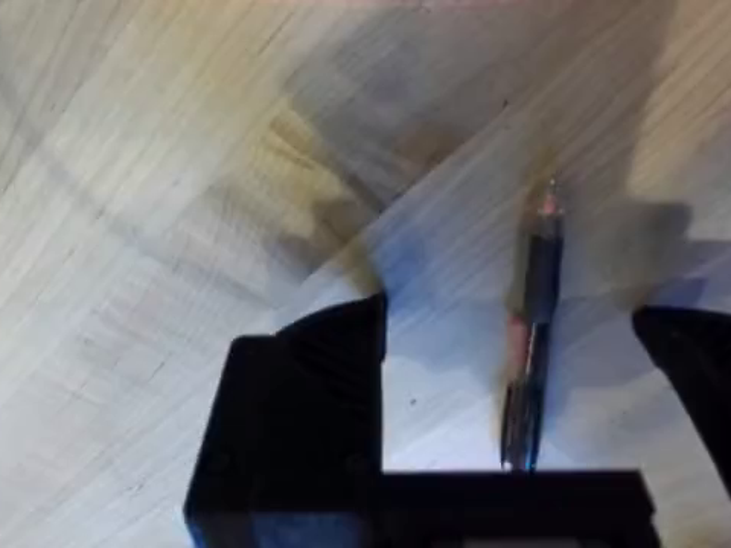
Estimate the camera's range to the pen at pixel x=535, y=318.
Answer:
199 mm.
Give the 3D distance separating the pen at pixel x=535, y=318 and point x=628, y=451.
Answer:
96 mm.
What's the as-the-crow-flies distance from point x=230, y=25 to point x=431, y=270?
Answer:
101 mm.
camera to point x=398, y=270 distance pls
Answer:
199 mm.
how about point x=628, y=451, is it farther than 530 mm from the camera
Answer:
No.
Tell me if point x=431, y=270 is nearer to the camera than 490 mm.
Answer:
Yes.
